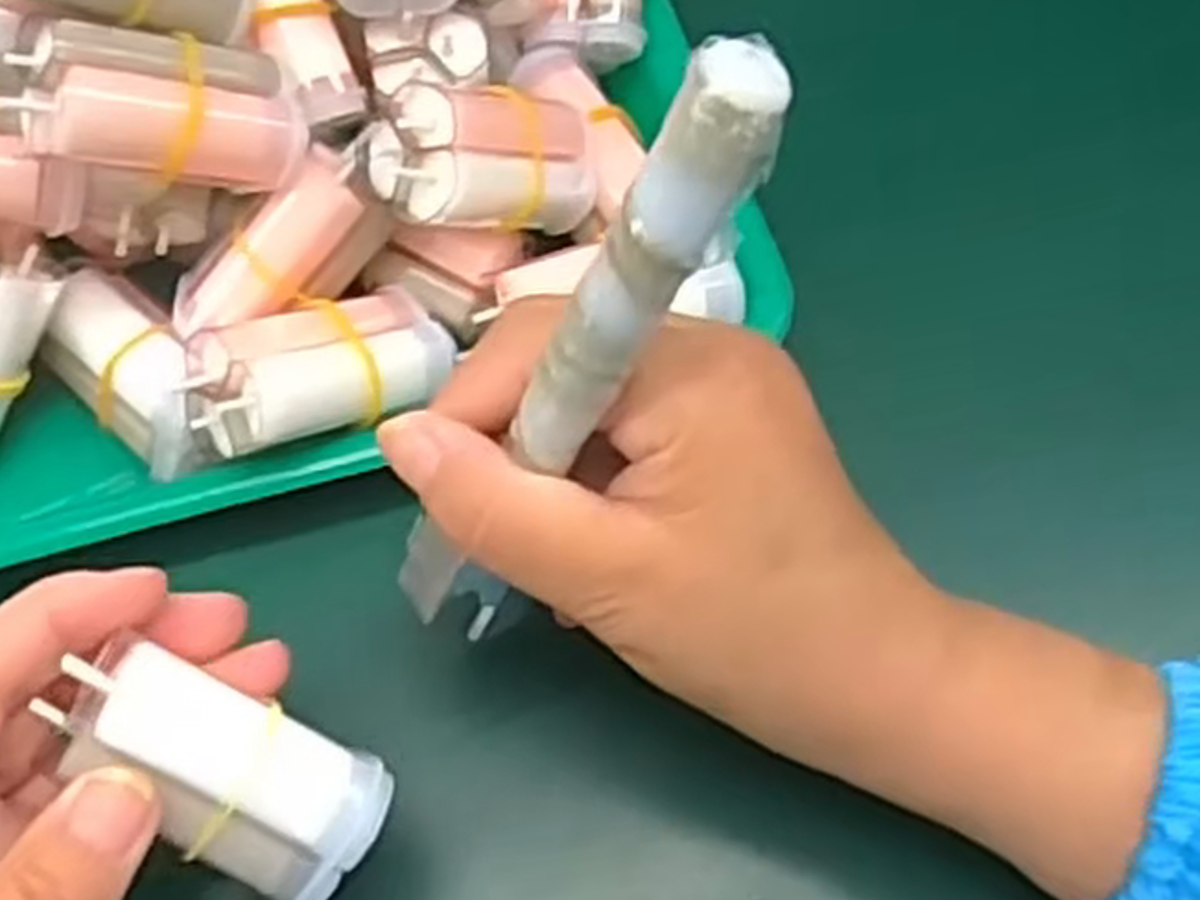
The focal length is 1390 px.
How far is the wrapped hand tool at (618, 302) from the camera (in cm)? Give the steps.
Edges: (767, 42), (427, 622)
Physical size across the line of sight ≈ 13.0 cm
Apparent size = sqrt((767 - 427)^2 + (622 - 42)^2) = 672 px
Depth = focal length * physical size / apparent size = 1390 * 13.0 / 672 = 26.9 cm
